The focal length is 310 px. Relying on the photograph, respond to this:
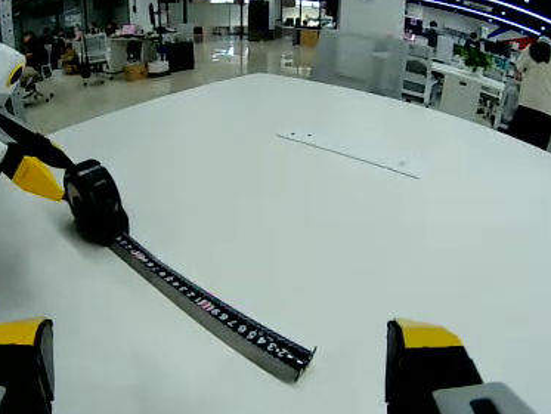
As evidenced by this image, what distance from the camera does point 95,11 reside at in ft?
14.819

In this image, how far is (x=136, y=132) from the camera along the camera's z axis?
0.609 m

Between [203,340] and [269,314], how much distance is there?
0.212 ft

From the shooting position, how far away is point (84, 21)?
4.489 m

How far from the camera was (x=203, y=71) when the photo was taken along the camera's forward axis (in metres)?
4.420

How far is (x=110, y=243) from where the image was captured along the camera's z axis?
314mm

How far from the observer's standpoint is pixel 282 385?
0.714 feet

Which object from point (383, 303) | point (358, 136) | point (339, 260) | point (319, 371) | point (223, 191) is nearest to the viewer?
point (319, 371)

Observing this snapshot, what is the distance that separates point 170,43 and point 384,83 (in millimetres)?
4256

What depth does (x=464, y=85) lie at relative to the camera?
8.627 ft

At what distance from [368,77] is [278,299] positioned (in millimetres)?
1291

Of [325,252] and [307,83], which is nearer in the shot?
[325,252]

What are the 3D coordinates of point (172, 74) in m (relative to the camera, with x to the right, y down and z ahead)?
(-1.546, -2.045, 4.345)

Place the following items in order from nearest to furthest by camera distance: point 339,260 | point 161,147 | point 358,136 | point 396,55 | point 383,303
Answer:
point 383,303
point 339,260
point 161,147
point 358,136
point 396,55

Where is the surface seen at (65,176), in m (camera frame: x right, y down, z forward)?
(-0.240, -0.031, 0.302)

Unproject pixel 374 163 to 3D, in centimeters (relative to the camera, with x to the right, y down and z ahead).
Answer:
(18.6, -7.6, 56.0)

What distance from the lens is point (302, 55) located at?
485.0 centimetres

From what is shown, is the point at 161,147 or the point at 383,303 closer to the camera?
the point at 383,303

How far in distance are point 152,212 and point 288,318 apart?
22.4 centimetres

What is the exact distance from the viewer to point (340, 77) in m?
1.376

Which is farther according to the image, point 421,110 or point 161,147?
point 421,110

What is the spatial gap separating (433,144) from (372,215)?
397mm

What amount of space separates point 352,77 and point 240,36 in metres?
4.494
